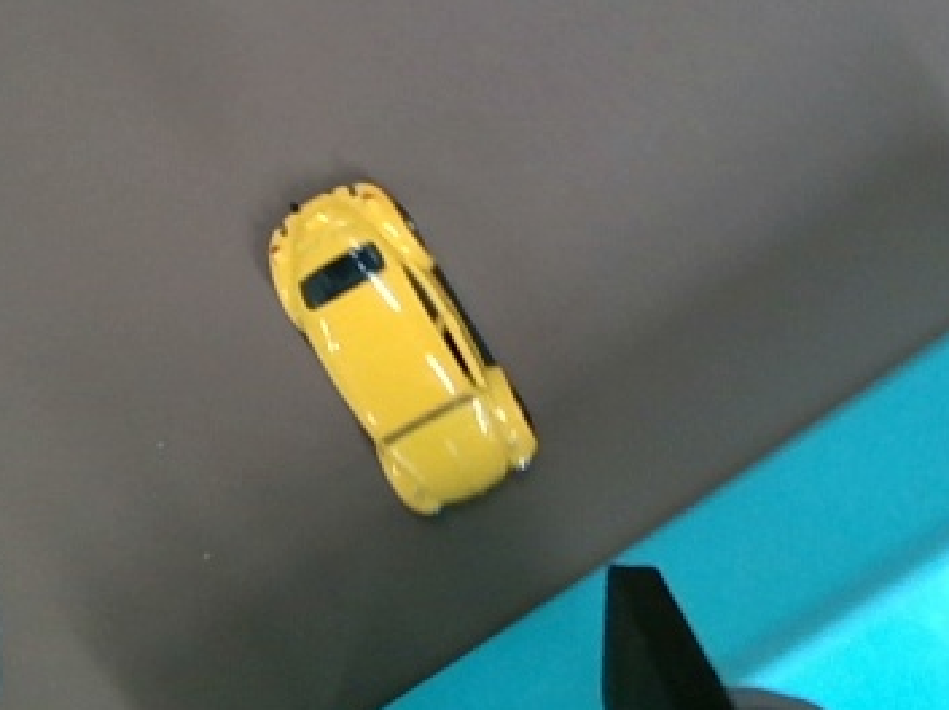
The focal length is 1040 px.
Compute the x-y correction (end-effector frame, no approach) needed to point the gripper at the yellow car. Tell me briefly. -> Just 8 mm right and 21 mm up.
